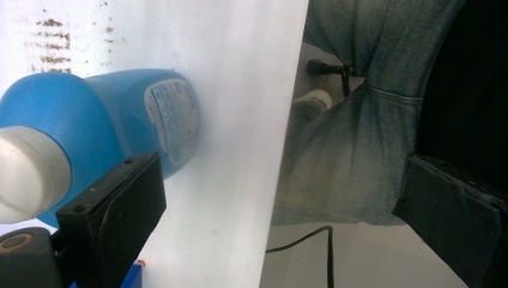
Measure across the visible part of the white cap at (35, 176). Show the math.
True size ≈ 3.0 cm
Endpoints: (35, 130), (35, 216)
Apparent size = 216 − 130 = 86 px
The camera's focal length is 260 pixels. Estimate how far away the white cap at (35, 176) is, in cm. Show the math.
Depth = focal length × true size ÷ apparent size = 260 × 3.0 ÷ 86 = 9.1 cm
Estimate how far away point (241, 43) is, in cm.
24.8
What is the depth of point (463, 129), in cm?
28.3
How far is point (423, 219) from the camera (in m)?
0.083
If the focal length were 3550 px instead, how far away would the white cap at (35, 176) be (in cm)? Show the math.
Depth = focal length × true size ÷ apparent size = 3550 × 3.0 ÷ 86 = 123.8 cm
